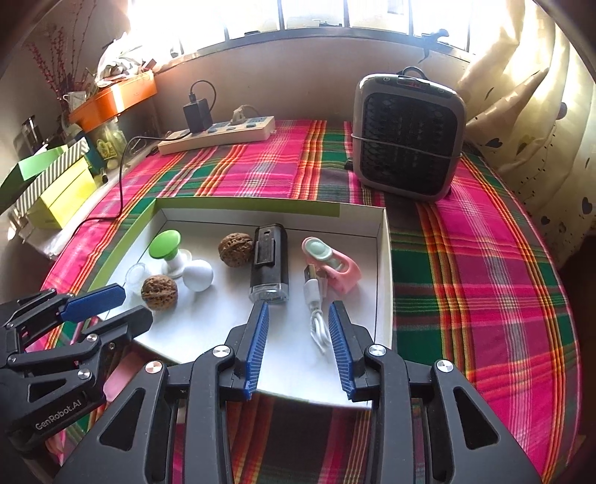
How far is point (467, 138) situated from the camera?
33.1 cm

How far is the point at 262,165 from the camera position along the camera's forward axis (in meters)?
0.305

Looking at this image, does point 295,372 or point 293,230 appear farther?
point 293,230

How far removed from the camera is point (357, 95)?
7.31 inches

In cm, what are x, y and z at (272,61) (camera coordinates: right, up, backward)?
(-5.3, 41.9, -38.2)

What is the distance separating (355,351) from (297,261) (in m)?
0.118

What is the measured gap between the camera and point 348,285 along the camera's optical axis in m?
0.157

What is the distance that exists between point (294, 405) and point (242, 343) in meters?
0.073

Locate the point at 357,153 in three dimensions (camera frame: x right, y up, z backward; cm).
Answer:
(6.5, 10.3, -22.2)

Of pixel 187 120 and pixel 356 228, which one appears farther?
pixel 187 120

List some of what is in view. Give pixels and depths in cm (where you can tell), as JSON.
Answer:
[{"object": "plaid-covered table", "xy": [484, 260], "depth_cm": 17.3}, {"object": "barred window", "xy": [335, 14]}]

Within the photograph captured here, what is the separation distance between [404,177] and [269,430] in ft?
0.819

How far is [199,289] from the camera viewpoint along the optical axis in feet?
0.563

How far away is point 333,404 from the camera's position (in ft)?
0.386

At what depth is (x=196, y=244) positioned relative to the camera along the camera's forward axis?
0.214 meters

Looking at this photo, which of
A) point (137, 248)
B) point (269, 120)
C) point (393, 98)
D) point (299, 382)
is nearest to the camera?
point (299, 382)

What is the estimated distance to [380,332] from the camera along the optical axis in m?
0.137

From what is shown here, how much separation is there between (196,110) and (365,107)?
1.118 feet
